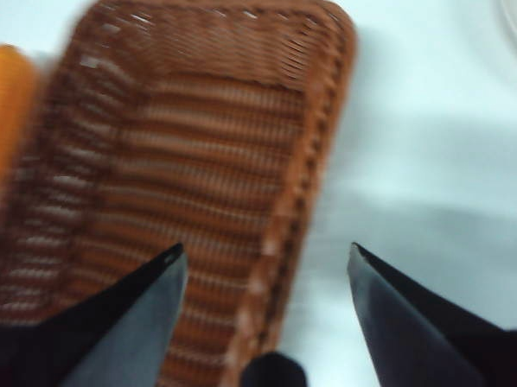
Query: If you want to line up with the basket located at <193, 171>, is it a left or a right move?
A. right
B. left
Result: B. left
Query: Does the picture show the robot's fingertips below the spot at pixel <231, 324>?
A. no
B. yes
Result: A. no
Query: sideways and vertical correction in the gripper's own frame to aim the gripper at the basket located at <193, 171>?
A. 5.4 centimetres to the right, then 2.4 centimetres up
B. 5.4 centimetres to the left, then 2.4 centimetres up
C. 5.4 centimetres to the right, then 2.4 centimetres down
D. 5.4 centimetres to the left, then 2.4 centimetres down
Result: D. 5.4 centimetres to the left, then 2.4 centimetres down
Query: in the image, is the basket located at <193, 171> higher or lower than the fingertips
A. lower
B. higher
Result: B. higher
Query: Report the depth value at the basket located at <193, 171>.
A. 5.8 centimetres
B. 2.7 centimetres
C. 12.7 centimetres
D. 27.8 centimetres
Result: D. 27.8 centimetres
